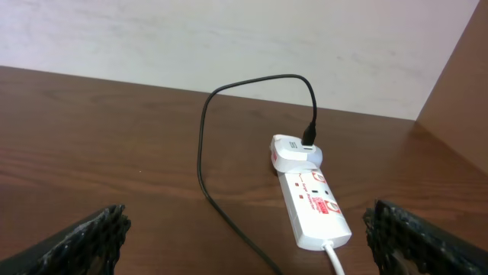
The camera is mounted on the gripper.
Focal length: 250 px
fingers to the socket at [313, 202] forward along the tool axis ... 0.169 m
required lateral move for the socket at [313, 202] ... Right
